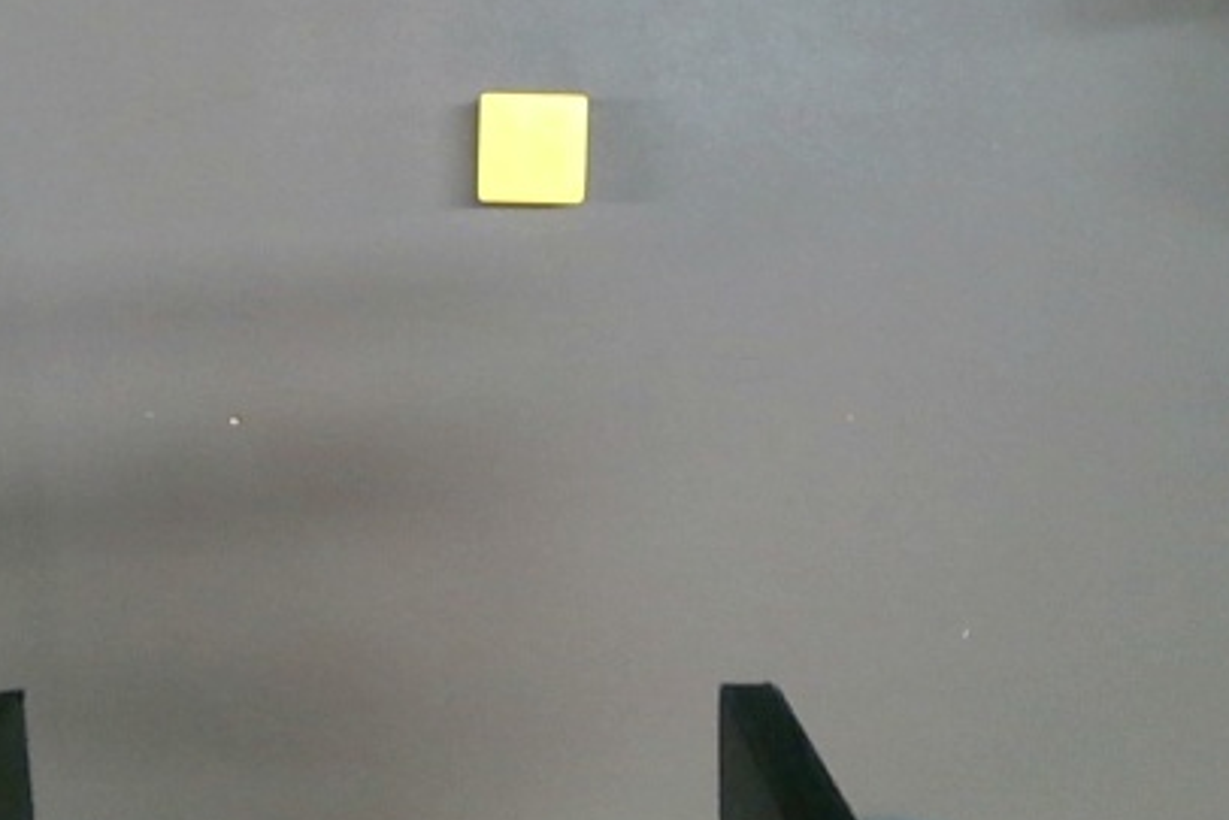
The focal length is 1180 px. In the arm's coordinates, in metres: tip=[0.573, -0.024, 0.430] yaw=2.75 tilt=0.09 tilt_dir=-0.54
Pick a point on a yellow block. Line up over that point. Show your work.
Yellow block: pixel (528, 128)
Spot straight below the gripper: (498, 312)
Offset right in the picture ≈ 0.016 m
Offset up in the picture ≈ 0.091 m
Picture right, in the arm's axes = (cos(yaw), sin(yaw)) = (cos(2.75), sin(2.75)) = (-0.924, 0.382)
Picture up, in the arm's axes = (-sin(yaw), cos(yaw)) = (-0.382, -0.924)
Move = offset right * picture right + offset up * picture up = 0.016 * (-0.924, 0.382) + 0.091 * (-0.382, -0.924) = (-0.050, -0.078) m
New position = tip + move = (0.573, -0.024) + (-0.050, -0.078) = (0.523, -0.102) m
Length of the move = sqrt((-0.050)^2 + (-0.078)^2) = 0.093 m
Lined up before moving (within 0.02 m)? 0.093 >= 0.02, so no
